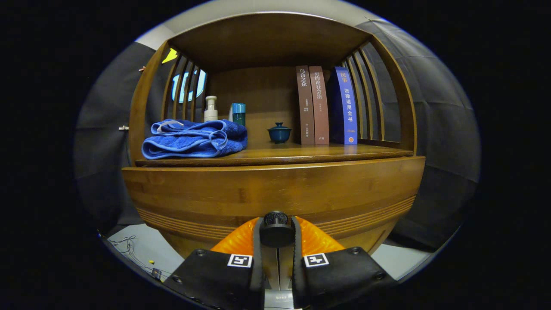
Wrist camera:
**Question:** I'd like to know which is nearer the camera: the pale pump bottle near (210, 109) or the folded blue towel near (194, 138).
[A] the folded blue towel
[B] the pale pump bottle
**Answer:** A

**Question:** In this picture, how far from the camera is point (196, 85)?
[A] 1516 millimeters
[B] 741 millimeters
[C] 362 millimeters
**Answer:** C

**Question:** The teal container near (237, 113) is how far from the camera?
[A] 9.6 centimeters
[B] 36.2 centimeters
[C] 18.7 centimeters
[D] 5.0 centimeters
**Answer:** B

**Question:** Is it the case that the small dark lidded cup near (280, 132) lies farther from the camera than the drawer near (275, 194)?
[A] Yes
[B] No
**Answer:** A

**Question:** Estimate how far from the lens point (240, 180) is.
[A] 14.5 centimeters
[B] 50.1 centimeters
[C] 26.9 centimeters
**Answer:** A

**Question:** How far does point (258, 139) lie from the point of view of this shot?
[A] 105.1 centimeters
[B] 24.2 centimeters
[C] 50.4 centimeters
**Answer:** C

